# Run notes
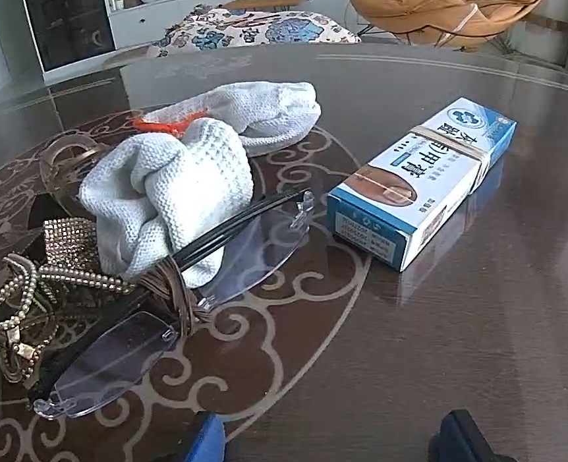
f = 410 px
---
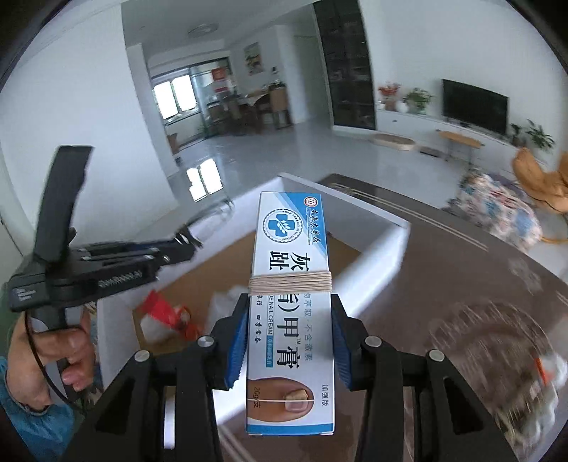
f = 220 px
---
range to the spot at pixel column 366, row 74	213.2 cm
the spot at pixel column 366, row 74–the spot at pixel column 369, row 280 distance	312.6 cm
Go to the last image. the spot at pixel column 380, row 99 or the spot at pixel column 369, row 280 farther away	the spot at pixel column 380, row 99
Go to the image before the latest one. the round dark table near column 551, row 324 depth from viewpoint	13.4 cm
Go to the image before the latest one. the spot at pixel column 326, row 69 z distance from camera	37.3 cm
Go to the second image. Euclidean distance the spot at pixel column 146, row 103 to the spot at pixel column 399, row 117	345.1 cm
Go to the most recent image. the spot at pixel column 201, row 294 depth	37.0 cm
